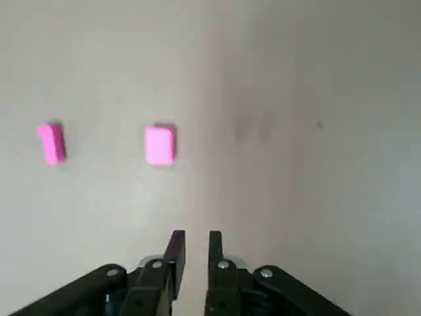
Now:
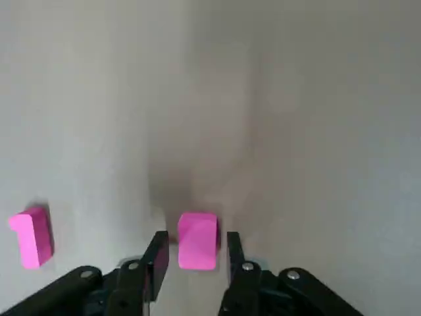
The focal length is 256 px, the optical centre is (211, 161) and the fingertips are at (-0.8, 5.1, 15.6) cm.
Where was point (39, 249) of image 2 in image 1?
[57, 153]
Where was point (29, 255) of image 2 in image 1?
[50, 156]
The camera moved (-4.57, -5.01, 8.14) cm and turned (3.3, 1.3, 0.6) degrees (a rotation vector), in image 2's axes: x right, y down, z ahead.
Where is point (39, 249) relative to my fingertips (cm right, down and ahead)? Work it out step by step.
Same point in image 1: (57, 153)
Lens distortion: small
Corrected for the turn = (57, 153) rotated by (-3.3, -1.3, -0.6) degrees = (49, 169)
Disparity in y = 169 - 249 = -80 px
Pixels from centre = 169 - 161 = 8 px
Depth = (focal length · move down - pixels from centre · move ahead) / disparity = (256 · (-5.01) - 8 · 8.14) / (-80) = (-1282.56 - 65.12) / (-80) = -1347.68 / (-80) = 16.8 cm
Right of the camera ≈ -11.4 cm
Down from the camera ≈ 5.9 cm
Offset = (right, down, depth) - fingertips = (-11.4, 5.9, 16.8) - (-0.8, 5.1, 15.6) = (-10.6, 0.8, 1.2) cm
Between the fingers? no
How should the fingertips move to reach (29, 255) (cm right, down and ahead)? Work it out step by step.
Same point in image 1: (50, 156)
Lens distortion: small
Corrected for the turn = (50, 156) rotated by (-3.3, -1.3, -0.6) degrees = (42, 173)
Disparity in y = 173 - 255 = -82 px
Pixels from centre = 173 - 161 = 12 px
Depth = (focal length · move down - pixels from centre · move ahead) / disparity = (256 · (-5.01) - 12 · 8.14) / (-82) = (-1282.56 - 97.68) / (-82) = -1380.24 / (-82) = 16.8 cm
Right of the camera ≈ -12.1 cm
Down from the camera ≈ 6.2 cm
Offset = (right, down, depth) - fingertips = (-12.1, 6.2, 16.8) - (-0.8, 5.1, 15.6) = (-11.3, 1.1, 1.2) cm
Between the fingers? no
